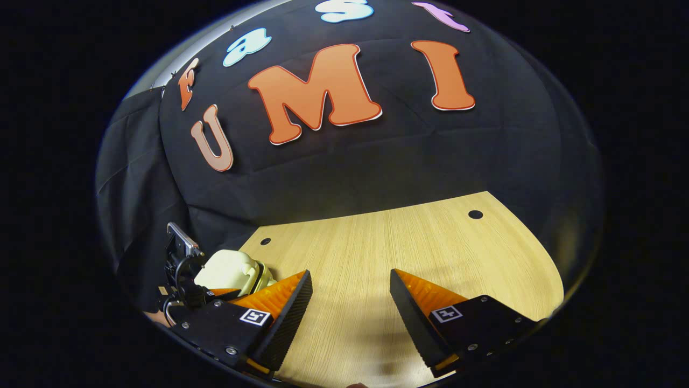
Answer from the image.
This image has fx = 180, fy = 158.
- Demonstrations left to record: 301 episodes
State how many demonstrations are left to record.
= 301 episodes
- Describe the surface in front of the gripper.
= A light wood-grain tabletop.
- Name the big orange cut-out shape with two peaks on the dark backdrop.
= The letter M.
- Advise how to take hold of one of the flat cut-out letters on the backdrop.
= Pinch it gently by its edges.
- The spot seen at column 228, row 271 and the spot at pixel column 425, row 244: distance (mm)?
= 505
